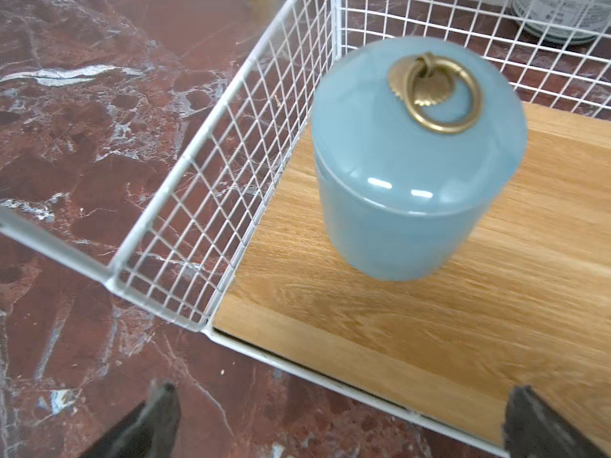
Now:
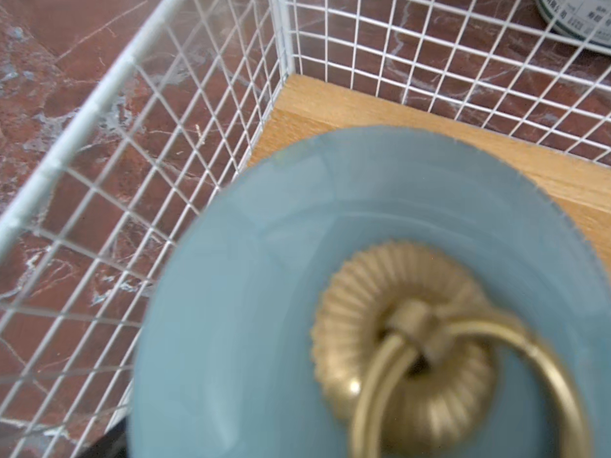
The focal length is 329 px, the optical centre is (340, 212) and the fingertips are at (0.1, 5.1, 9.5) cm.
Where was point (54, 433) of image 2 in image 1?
[198, 267]
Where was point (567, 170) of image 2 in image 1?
[531, 112]
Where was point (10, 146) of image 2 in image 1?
[154, 109]
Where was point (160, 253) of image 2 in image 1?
[254, 172]
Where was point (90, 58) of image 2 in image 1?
[201, 57]
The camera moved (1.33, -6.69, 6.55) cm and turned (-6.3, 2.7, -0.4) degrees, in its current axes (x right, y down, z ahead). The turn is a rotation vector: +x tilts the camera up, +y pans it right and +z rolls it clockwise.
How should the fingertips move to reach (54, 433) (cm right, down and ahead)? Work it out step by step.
In image 1: (198, 267)
Lens distortion: small
With the camera's turn undone = (198, 267) rotated by (6.3, -2.7, 0.4) degrees = (181, 230)
Parallax in y = 230 - 433 = -203 px
Pixels from centre = 230 - 212 = 18 px
Depth = (focal length * move down - pixels from centre * move ahead) / parallax = (329 * (-6.69) - 18 * 6.55) / (-203) = (-2201.01 - 117.9) / (-203) = -2318.91 / (-203) = 11.4 cm
Right of the camera ≈ -9.9 cm
Down from the camera ≈ 7.2 cm
Offset = (right, down, depth) - fingertips = (-9.9, 7.2, 11.4) - (0.1, 5.1, 9.5) = (-10.0, 2.1, 1.9) cm
Is that point where the fingertips would close? no
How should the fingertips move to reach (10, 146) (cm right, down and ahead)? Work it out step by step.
In image 1: (154, 109)
Lens distortion: small
With the camera's turn undone = (154, 109) rotated by (6.3, -2.7, 0.4) degrees = (125, 62)
Parallax in x = 125 - 10 = 115 px
Pixels from centre = 125 - 340 = -215 px
Depth = (focal length * move right - pixels from centre * move ahead) / parallax = (329 * 1.33 - (-215) * 6.55) / 115 = (437.57 - (-1408.25)) / 115 = 1845.82 / 115 = 16.1 cm
Right of the camera ≈ -16.2 cm
Down from the camera ≈ -3.0 cm
Offset = (right, down, depth) - fingertips = (-16.2, -3.0, 16.1) - (0.1, 5.1, 9.5) = (-16.3, -8.1, 6.6) cm
Is that point where the fingertips would close? no
